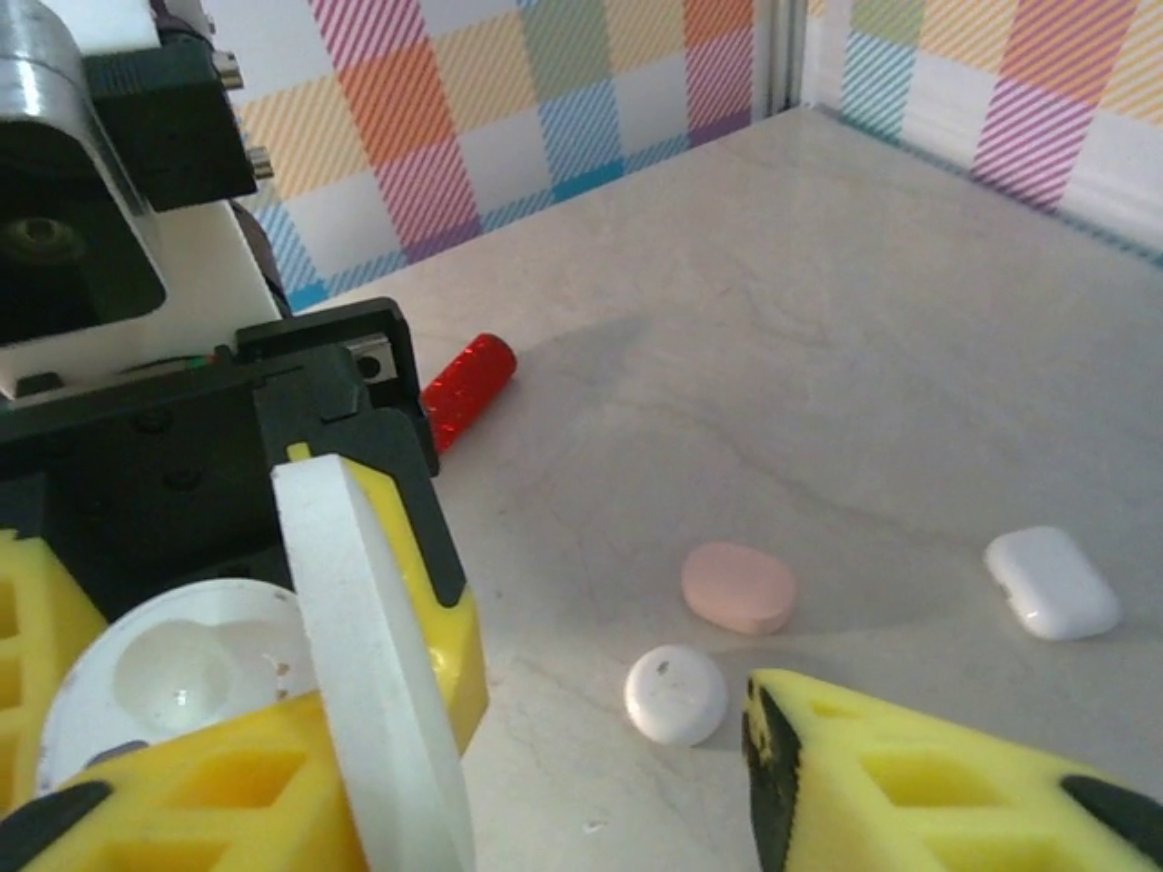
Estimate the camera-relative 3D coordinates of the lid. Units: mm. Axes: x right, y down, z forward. -20, 23, 70
